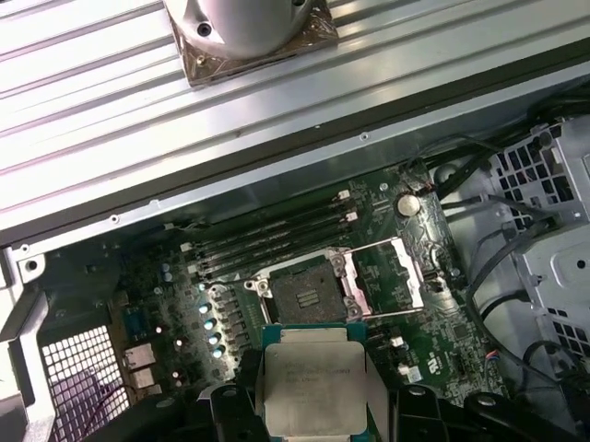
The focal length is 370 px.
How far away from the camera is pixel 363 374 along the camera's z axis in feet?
0.506

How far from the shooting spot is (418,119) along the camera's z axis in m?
0.191

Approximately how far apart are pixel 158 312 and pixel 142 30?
0.291 metres

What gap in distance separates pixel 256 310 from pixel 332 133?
19.6 cm

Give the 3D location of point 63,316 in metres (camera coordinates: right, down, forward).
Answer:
(-0.147, 0.058, 0.232)

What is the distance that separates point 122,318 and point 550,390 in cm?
38.1

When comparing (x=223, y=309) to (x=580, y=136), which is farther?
(x=223, y=309)

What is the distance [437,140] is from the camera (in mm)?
296

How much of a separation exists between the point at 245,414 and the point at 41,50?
0.444 meters

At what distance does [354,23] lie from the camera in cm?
37.6

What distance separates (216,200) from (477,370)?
0.895 feet

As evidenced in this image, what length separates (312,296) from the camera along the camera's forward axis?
1.080ft

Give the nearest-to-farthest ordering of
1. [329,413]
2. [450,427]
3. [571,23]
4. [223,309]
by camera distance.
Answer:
1. [450,427]
2. [329,413]
3. [223,309]
4. [571,23]

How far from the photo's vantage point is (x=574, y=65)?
19.0cm

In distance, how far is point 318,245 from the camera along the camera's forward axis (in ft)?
1.097

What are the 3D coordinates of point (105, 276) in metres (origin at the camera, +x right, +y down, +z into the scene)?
(-0.141, 0.039, 0.274)

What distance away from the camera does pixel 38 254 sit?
0.630ft

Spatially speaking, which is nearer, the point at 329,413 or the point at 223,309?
the point at 329,413

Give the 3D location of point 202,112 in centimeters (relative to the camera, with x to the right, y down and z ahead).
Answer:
(-9.2, -11.5, 37.3)

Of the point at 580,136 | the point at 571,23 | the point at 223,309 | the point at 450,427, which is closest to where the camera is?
the point at 450,427

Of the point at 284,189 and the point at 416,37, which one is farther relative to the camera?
the point at 416,37

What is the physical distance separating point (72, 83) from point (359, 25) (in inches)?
11.98

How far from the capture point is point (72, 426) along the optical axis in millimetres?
227
